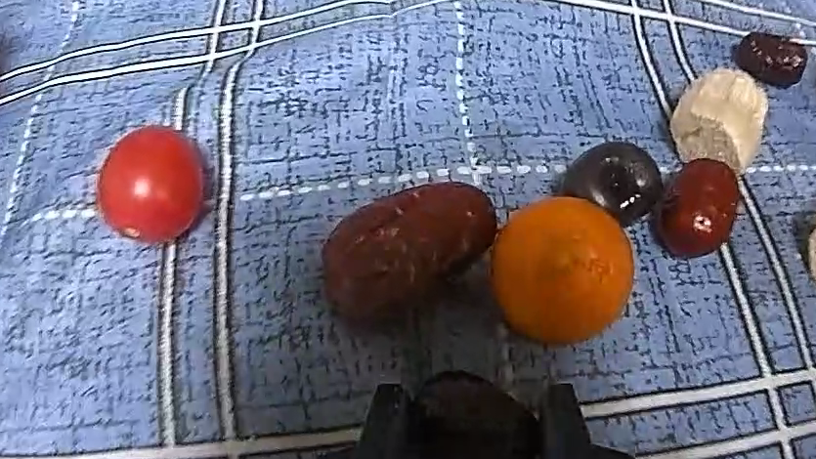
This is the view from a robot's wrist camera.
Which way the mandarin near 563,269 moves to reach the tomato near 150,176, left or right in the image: left.
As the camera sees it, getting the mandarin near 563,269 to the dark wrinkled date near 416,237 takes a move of 31 millimeters left, 7 millimeters up and 3 millimeters forward.
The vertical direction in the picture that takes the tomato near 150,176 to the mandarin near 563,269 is down.
